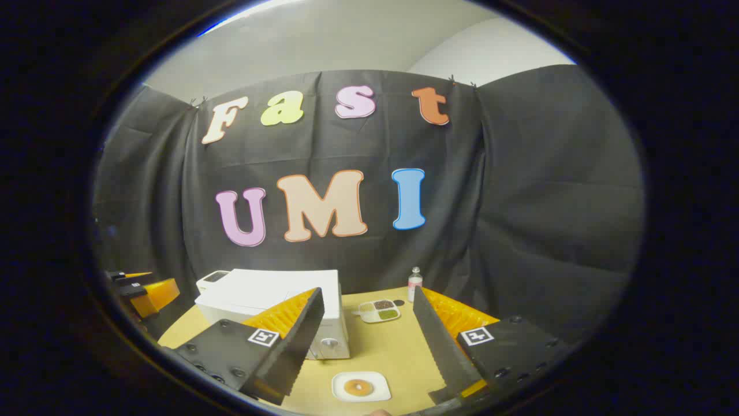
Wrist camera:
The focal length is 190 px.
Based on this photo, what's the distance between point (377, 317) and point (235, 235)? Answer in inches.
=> 29.3 inches
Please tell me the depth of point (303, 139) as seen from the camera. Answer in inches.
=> 27.3 inches
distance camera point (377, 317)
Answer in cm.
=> 61.7 centimetres
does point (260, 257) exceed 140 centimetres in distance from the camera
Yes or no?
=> No
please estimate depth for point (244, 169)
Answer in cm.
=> 65.7 centimetres
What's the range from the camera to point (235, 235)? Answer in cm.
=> 68.3 centimetres
